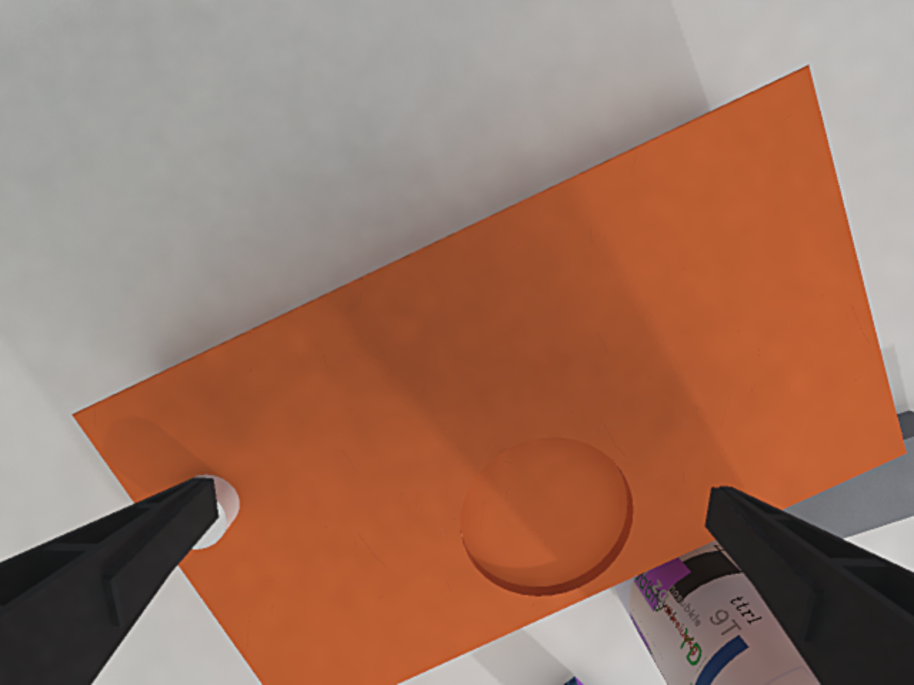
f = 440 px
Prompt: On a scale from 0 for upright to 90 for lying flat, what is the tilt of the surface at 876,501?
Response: 90°

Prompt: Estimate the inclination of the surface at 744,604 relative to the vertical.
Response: 0°

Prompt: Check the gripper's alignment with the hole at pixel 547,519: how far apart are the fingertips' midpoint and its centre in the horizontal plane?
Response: 0.04 m

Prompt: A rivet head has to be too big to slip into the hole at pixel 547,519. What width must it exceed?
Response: 0.05 m

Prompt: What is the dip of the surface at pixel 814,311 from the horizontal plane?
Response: 0°

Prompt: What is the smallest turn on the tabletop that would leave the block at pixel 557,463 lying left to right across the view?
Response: 25°

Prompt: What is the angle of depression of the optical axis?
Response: 78°

